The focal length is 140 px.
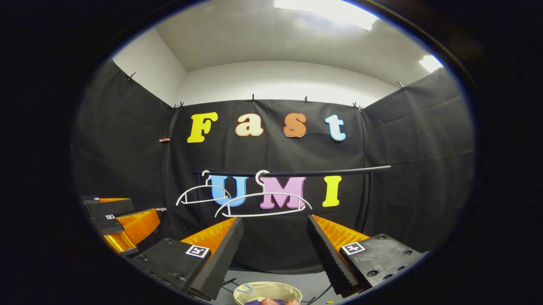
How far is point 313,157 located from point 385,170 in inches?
30.29

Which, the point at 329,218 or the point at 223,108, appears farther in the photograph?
the point at 223,108

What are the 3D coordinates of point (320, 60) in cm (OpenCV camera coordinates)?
(81.9, -184.0, 165.5)

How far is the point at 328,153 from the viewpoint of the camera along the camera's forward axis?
1.076m

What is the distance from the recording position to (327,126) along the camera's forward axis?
1.138 meters

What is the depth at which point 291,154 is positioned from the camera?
41.79 inches

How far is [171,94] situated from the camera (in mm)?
1278

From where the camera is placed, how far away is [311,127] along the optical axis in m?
1.128

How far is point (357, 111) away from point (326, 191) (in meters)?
1.029

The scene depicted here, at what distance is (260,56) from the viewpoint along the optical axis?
1595mm

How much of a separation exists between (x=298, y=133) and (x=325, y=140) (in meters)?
0.248

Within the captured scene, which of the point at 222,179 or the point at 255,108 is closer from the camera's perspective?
the point at 222,179

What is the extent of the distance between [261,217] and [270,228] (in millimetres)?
131

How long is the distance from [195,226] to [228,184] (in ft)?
1.842

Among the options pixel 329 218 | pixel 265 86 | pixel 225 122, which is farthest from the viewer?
pixel 265 86

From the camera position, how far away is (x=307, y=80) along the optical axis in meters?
1.599

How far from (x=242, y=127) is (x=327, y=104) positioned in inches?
34.30

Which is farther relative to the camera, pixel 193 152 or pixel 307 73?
pixel 307 73

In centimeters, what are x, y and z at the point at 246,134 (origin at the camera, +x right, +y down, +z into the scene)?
(-21.0, -20.1, 108.9)

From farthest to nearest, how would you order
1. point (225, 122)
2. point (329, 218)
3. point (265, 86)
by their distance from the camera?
1. point (265, 86)
2. point (225, 122)
3. point (329, 218)

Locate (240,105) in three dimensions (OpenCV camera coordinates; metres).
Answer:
(-0.293, -0.521, 1.147)

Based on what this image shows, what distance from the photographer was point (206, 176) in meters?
0.987

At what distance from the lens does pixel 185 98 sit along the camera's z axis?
141.1 cm
